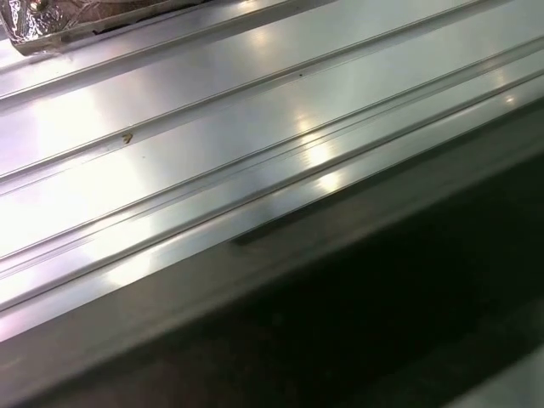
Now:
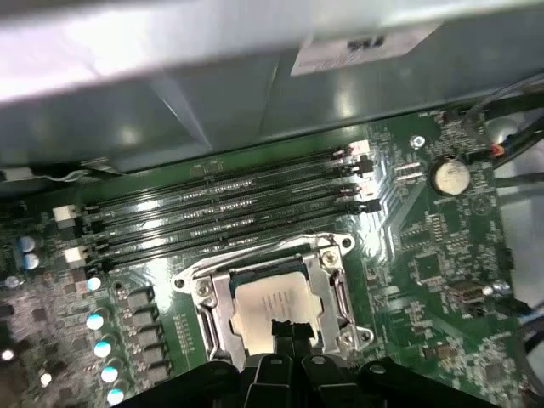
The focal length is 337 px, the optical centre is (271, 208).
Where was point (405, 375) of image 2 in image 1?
on the gripper
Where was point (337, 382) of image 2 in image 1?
on the gripper
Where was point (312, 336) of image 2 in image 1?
out of view
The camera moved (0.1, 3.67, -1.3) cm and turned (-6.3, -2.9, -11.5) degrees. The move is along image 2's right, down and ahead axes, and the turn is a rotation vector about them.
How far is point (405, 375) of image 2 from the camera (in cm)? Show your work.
Match in image 1: it moves with the camera, so can't triangulate
Estimated depth ≈ 10.5 cm
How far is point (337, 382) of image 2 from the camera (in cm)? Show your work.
Match in image 1: it moves with the camera, so can't triangulate
Estimated depth ≈ 10.2 cm
